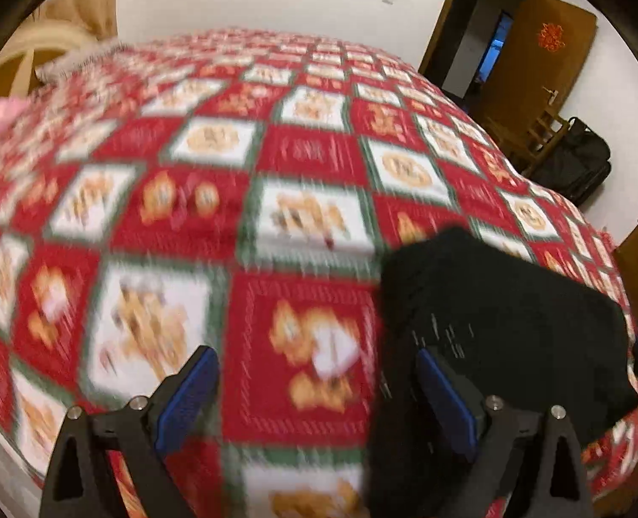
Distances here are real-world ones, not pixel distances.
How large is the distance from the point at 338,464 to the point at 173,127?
0.326m

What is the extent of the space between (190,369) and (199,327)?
4.3cm

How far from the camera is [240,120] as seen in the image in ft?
0.819

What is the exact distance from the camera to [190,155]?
0.653 feet

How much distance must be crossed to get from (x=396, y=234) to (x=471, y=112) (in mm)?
2916

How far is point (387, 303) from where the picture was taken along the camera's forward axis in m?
0.145

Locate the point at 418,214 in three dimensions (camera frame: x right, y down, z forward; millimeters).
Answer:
(83, -38, 203)

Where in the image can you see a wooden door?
(535, 60)

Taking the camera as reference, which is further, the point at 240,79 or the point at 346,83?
the point at 346,83

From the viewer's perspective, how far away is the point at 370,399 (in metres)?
0.121

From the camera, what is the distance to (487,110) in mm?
1813

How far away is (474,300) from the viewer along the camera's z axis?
0.398ft

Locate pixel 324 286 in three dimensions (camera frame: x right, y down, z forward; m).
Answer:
(0.003, 0.016, 0.150)

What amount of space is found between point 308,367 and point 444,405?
0.072 meters

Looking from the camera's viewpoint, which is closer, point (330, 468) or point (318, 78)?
point (330, 468)

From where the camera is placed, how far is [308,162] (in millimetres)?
218

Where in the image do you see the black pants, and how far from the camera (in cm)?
(492, 327), 11.5 cm

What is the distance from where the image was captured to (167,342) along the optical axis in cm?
11.6

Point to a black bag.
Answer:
[577, 162]
